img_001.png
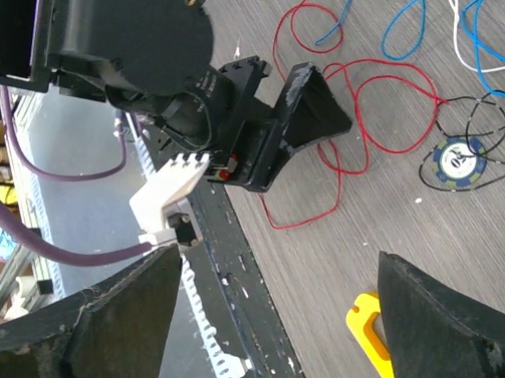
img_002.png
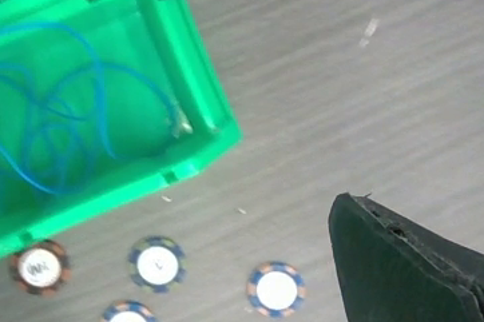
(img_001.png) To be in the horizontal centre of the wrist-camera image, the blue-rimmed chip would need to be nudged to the left.
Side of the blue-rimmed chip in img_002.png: left.
